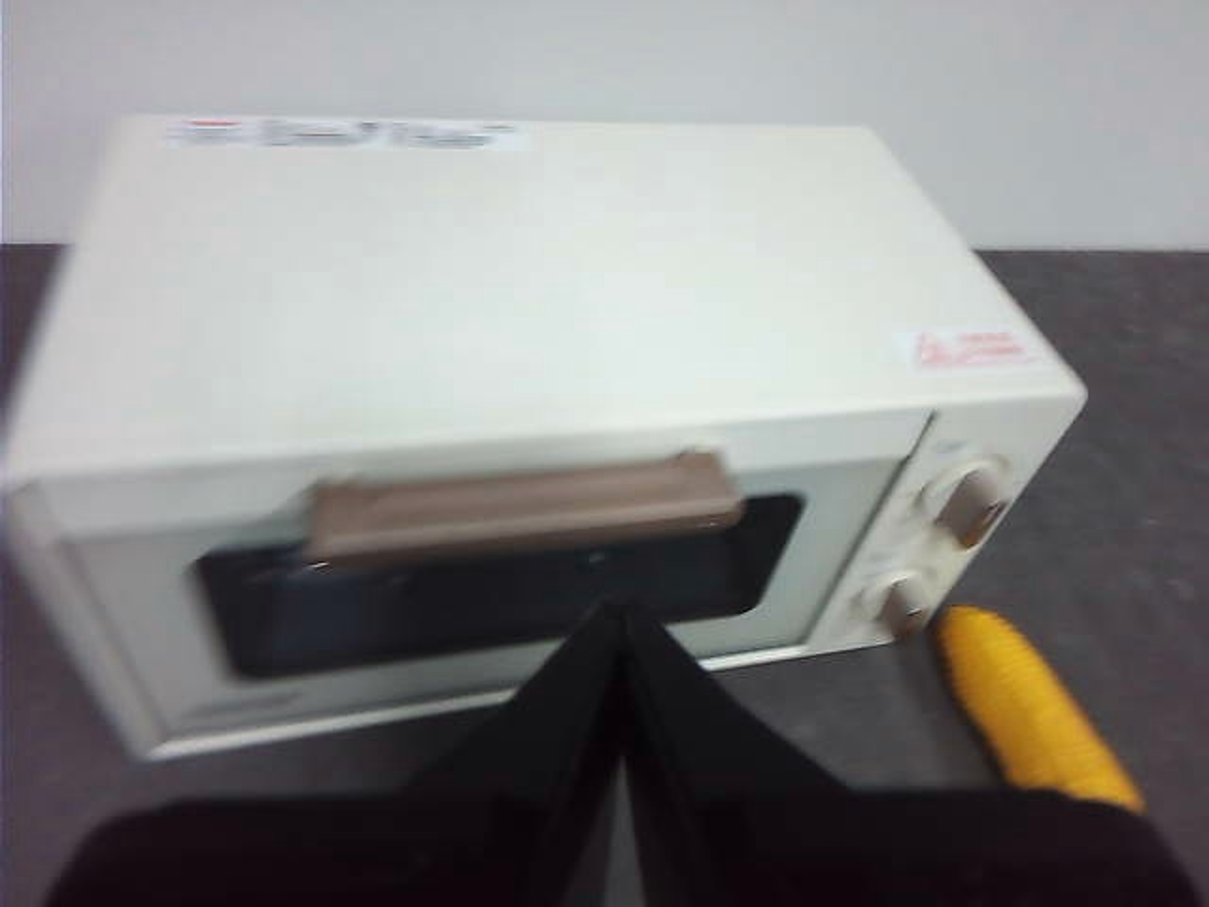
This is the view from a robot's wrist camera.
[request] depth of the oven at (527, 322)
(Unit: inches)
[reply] roughly 12.2 in
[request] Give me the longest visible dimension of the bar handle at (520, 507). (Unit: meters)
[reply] roughly 0.134 m
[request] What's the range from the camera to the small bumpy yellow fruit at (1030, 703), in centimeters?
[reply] roughly 42.7 cm
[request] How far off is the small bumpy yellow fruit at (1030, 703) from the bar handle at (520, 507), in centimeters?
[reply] roughly 30.5 cm
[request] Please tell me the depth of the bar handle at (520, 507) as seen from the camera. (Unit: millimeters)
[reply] roughly 264 mm
